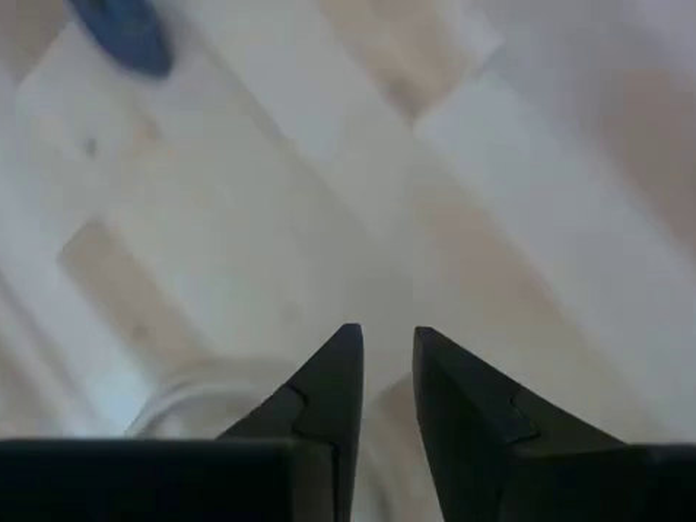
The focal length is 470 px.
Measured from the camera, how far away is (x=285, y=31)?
0.646 ft

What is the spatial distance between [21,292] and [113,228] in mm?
68

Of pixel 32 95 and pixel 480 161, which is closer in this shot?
pixel 480 161

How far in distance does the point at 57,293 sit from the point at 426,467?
199 millimetres

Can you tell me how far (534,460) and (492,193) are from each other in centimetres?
14.4

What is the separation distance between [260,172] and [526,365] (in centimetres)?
13.6

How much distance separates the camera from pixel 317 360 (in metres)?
0.08

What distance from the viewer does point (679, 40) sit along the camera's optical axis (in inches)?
6.47

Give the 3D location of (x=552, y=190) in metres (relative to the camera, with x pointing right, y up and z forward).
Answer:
(0.077, 0.027, 0.179)

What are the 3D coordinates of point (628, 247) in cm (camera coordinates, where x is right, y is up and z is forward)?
(10.4, 0.5, 17.5)

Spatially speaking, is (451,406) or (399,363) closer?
(451,406)

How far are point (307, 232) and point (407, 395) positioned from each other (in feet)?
0.27

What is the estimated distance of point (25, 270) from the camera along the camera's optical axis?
24.2cm

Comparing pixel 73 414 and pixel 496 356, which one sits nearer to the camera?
pixel 496 356

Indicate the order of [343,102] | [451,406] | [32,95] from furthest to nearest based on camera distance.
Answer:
[32,95]
[343,102]
[451,406]

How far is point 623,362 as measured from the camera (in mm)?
180

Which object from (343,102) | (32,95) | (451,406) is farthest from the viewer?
(32,95)

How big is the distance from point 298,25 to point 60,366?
8.09 inches

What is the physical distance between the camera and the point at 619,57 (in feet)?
0.56

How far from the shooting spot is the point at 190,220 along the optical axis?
0.711 feet

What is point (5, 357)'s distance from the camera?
9.92 inches

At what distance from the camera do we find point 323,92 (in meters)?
0.20

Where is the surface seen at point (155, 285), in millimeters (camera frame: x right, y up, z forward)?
(-92, -12, 225)
